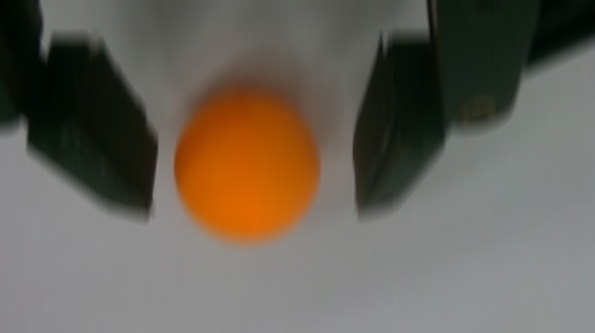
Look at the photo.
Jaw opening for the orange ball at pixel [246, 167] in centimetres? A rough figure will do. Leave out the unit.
4
